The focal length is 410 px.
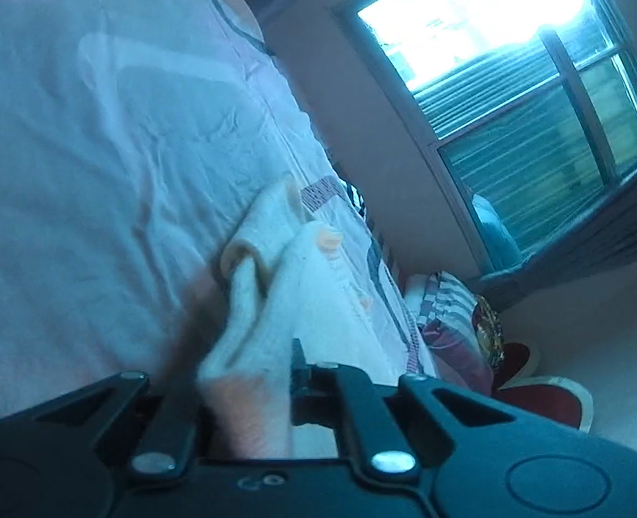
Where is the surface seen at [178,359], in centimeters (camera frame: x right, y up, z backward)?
(-5.3, -3.9, -14.8)

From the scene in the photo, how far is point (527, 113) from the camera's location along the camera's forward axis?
1882 mm

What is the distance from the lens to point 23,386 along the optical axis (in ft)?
0.279

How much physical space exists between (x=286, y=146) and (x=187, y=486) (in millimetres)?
382

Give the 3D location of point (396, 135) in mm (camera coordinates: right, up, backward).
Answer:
(395, 605, -1935)

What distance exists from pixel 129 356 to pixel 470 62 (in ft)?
7.387

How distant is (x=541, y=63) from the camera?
1.758 meters

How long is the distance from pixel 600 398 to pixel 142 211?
6.429 ft

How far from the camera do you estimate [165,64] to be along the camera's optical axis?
0.787 ft

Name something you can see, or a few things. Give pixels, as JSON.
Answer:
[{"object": "sweater", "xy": [279, 294]}]

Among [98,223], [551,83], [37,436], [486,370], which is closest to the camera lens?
[37,436]

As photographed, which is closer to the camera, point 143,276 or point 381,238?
point 143,276

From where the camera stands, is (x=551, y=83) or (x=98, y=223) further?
(x=551, y=83)

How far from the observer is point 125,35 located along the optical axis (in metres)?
0.206

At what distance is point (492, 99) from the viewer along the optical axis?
6.255 ft

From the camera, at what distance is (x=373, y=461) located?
0.062 meters

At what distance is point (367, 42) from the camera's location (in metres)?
1.819

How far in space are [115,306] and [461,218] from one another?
2.076 meters
